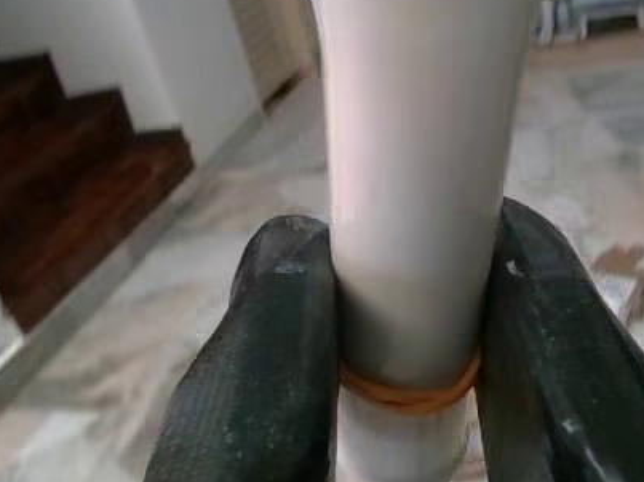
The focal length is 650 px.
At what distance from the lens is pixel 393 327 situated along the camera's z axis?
80mm

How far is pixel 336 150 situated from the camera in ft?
0.245

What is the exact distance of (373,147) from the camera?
0.223 ft

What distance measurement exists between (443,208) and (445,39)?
1.9cm

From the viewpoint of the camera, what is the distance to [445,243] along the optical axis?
74mm

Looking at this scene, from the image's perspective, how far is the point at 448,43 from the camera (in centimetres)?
6.1

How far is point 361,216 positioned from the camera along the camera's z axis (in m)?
0.073

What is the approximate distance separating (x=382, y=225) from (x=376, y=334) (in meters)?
0.015

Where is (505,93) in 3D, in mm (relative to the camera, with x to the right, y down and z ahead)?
(19, -15, 66)

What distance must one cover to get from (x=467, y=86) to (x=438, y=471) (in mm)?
65

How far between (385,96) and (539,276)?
0.029 meters

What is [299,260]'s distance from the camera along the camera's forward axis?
77 millimetres

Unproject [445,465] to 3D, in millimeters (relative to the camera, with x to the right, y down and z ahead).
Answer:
(19, 35, 103)

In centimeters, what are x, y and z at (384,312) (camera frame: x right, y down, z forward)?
(0.8, 0.9, 7.9)

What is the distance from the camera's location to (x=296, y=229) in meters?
0.087

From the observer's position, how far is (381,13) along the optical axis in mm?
60

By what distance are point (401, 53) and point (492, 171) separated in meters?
0.018
